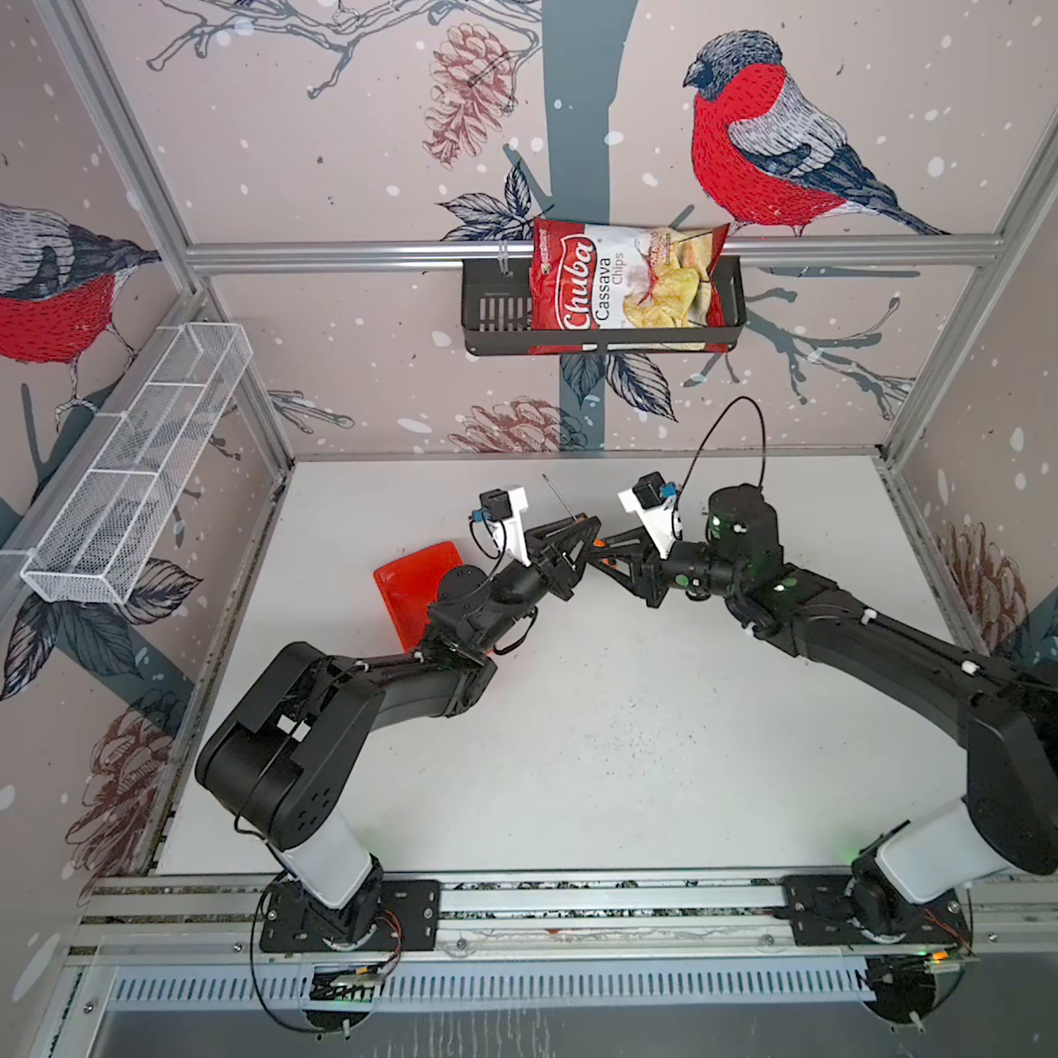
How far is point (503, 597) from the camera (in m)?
0.733
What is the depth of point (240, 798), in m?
0.462
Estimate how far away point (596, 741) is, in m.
0.884
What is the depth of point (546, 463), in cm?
127.3
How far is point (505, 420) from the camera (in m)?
1.225
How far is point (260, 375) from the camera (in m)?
1.128
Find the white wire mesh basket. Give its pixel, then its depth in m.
(152, 448), 0.815 m
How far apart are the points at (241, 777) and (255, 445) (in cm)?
86.1
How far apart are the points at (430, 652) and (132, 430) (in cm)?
46.9
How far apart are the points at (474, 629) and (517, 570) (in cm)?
9.3
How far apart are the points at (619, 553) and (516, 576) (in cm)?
12.3
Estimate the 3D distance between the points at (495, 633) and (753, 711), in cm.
42.0
